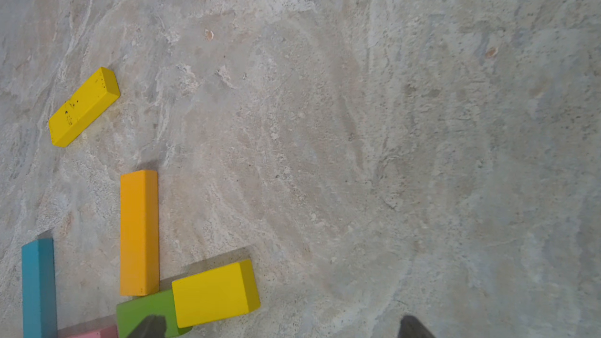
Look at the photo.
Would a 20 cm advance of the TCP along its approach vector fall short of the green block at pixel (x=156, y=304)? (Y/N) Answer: N
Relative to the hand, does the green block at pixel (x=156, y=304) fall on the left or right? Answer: left
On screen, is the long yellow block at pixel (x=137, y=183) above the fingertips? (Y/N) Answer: Y
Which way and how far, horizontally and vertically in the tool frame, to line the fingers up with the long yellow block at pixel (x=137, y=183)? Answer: left: 117 mm, then down: 56 mm
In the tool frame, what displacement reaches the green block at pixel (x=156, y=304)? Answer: left: 90 mm, then down: 115 mm, then forward: 99 mm
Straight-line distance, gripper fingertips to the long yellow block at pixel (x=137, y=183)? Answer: 206 mm
